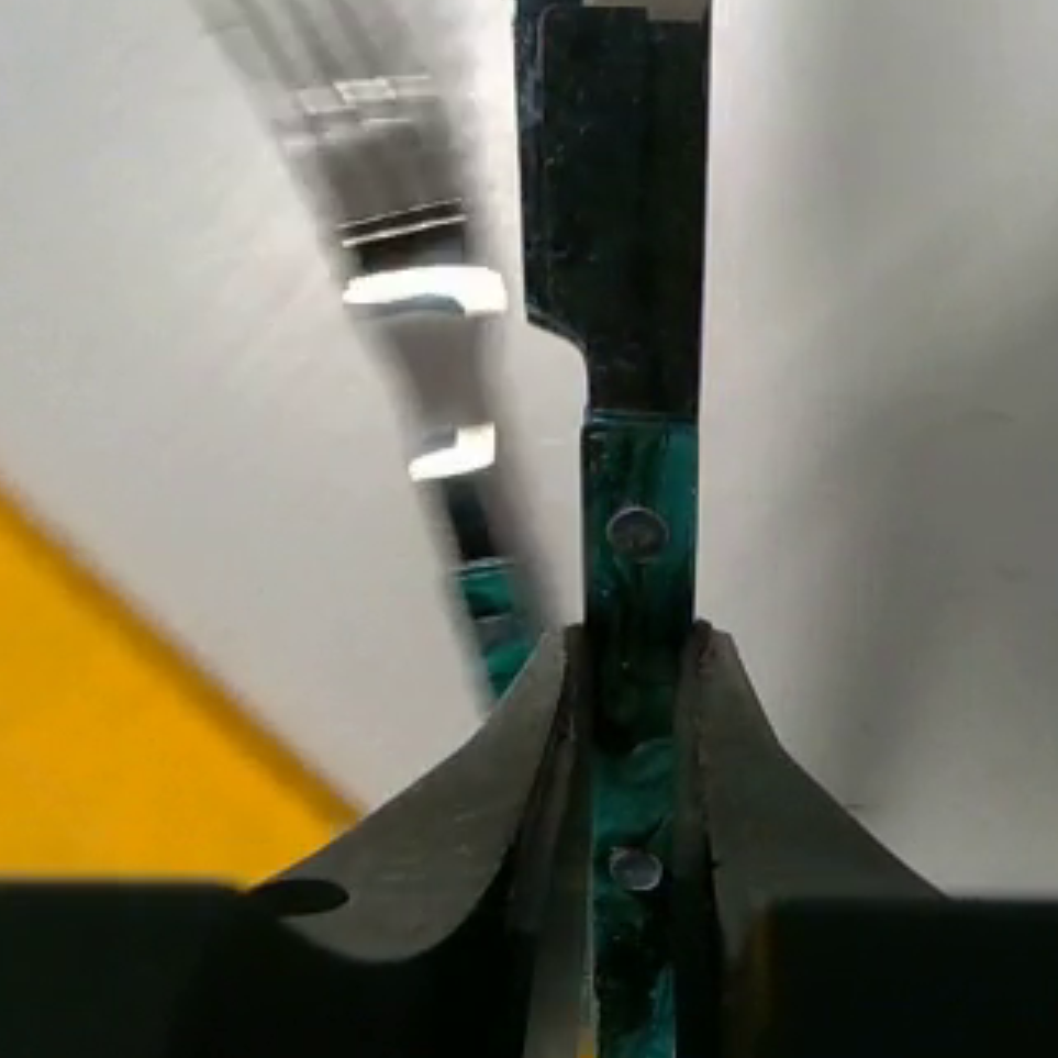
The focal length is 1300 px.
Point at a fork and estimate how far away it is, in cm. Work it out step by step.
Position in the image: (321, 47)
Edge pixels: (367, 336), (504, 278)
Size in the image = √((504 - 367)² + (336 - 278)²) = 149 px
Physical size ≈ 2.6 cm
Distance from the camera = focal length · physical size / size in the image = 1300 · 2.6 / 149 = 22.7 cm
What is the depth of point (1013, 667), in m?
0.228
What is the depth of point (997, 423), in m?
0.214
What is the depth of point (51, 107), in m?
0.215
